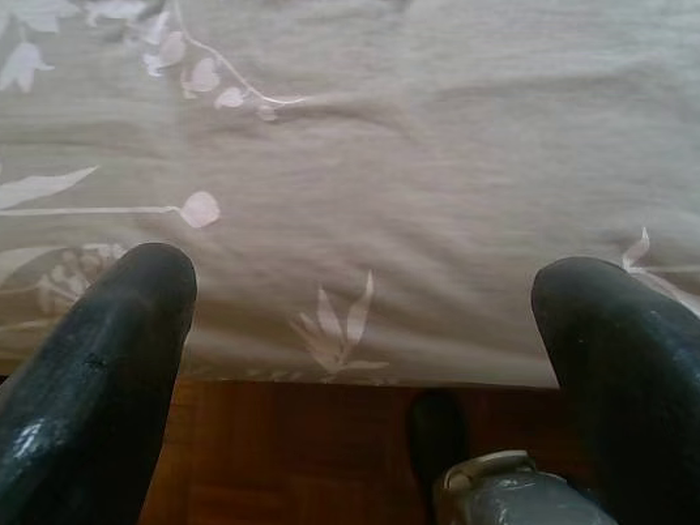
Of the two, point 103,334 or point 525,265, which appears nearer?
point 103,334

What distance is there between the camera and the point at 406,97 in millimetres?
275

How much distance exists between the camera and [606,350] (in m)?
0.079

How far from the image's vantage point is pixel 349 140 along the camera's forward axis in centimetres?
27.5

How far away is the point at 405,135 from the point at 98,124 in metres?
0.170

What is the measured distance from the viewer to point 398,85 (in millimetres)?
276

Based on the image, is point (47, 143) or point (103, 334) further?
point (47, 143)

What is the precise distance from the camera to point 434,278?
0.269 m

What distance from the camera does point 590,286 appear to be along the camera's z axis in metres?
0.087

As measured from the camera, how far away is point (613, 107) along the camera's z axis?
266mm

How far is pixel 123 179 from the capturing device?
0.927 feet

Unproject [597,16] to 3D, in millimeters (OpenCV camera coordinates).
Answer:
(127, -127, 271)

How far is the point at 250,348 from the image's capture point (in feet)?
0.951

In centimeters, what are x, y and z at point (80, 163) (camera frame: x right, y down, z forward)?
(-15.1, -5.5, 28.5)

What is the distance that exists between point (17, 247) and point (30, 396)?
0.273 m

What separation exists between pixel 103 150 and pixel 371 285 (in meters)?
0.165

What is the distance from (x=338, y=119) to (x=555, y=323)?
205 millimetres

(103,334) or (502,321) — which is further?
(502,321)

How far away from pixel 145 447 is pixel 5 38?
32.3cm

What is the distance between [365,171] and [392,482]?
0.514 m

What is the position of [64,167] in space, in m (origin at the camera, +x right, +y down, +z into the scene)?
(-0.160, -0.053, 0.285)
